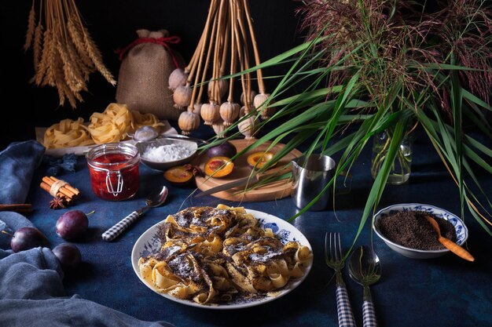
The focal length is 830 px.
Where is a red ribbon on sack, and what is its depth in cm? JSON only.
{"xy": [152, 41], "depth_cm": 158.8}
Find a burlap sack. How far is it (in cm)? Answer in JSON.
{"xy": [148, 77], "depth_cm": 158.3}
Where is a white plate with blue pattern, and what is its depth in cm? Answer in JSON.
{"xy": [265, 221], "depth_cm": 121.7}
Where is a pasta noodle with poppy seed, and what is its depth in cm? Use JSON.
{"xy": [220, 256], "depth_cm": 110.7}
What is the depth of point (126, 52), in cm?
162.0
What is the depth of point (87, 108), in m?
1.654
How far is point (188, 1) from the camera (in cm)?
159.9
